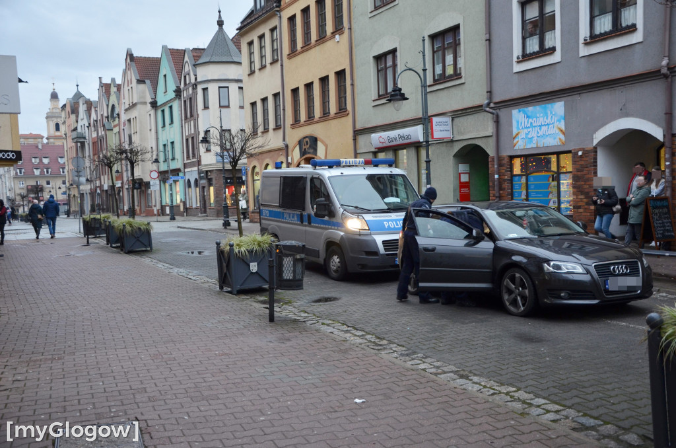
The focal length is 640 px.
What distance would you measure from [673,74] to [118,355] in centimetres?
1214

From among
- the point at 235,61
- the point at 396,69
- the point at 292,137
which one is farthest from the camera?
the point at 235,61

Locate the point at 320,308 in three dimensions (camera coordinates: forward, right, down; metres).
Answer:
(9.57, -0.26, 1.28)

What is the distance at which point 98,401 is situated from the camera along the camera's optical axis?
5.35m

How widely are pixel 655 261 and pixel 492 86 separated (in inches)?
295

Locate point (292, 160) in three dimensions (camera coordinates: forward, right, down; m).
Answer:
(30.69, -2.22, -3.04)

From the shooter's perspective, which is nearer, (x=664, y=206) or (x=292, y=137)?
(x=664, y=206)

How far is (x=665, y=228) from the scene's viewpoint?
13172 millimetres

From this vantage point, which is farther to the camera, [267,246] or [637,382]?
[267,246]

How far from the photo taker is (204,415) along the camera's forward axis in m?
4.97

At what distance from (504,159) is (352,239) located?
7.86 m

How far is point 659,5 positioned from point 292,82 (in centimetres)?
1913

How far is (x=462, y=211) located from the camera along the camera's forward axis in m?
9.73

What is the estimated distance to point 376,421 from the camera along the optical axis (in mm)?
4793

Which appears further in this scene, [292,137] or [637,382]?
[292,137]

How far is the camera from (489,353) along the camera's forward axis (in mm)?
6633

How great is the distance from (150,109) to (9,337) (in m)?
55.3

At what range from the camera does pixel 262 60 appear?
110ft

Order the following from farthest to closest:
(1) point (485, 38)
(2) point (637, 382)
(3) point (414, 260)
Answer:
(1) point (485, 38) → (3) point (414, 260) → (2) point (637, 382)

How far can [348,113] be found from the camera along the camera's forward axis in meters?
25.7

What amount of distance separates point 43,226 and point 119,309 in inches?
1646

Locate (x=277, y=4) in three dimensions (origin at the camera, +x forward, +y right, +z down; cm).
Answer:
(3039, -289, -1049)

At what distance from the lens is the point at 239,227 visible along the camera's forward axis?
14398mm
